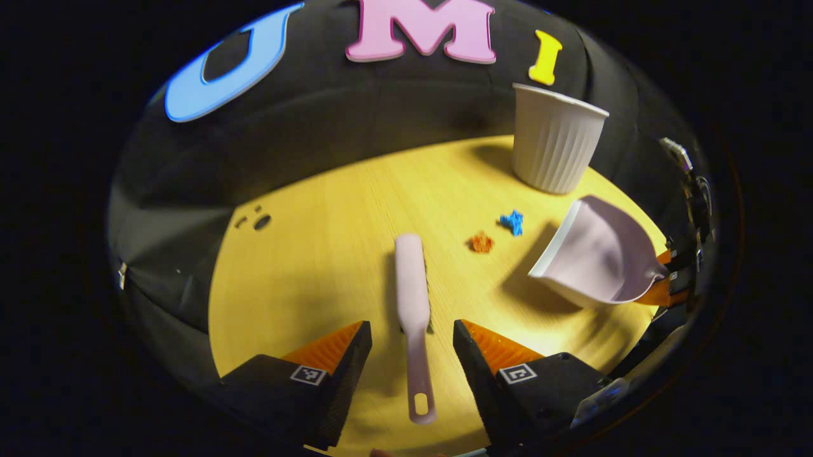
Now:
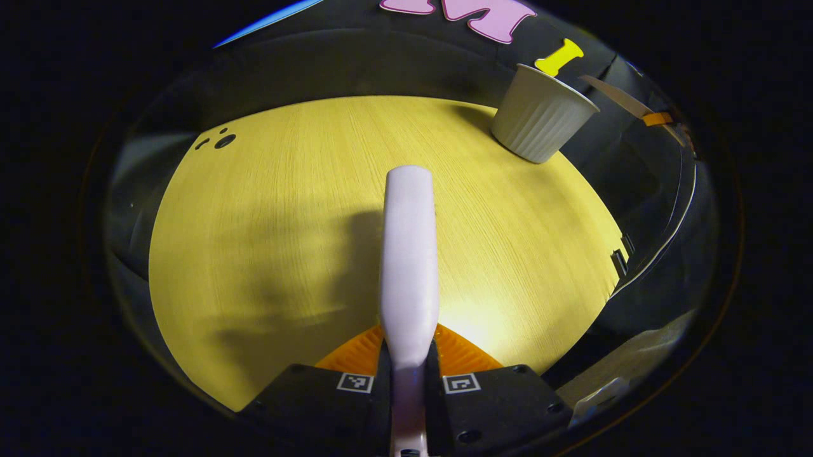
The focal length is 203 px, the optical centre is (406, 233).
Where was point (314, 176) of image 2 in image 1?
[347, 252]
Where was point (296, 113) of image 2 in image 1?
[322, 183]
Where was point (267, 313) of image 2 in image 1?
hidden
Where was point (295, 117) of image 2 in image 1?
[321, 186]
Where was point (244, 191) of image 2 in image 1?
[285, 267]
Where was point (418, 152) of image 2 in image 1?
[444, 211]
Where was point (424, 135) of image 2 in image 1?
[448, 190]
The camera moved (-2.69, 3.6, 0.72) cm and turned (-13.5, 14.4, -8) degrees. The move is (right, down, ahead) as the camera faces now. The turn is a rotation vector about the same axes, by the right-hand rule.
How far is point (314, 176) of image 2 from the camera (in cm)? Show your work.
In image 1: (347, 252)
Lens distortion: too large to triangulate
Estimated depth ≈ 24.0 cm
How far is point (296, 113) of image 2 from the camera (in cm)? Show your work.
In image 1: (322, 183)
Lens distortion: too large to triangulate
Estimated depth ≈ 31.1 cm
